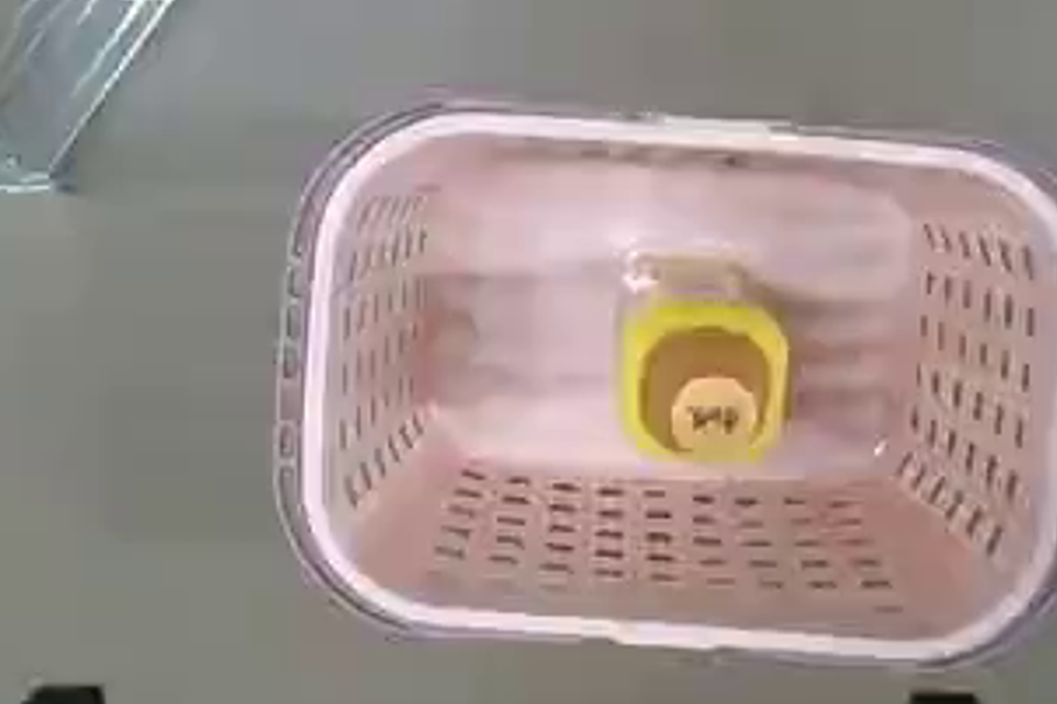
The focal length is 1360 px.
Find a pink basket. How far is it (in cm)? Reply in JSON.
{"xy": [467, 495], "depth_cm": 62.4}
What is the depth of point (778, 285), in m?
0.662
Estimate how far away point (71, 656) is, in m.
0.690
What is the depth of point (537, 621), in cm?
51.1
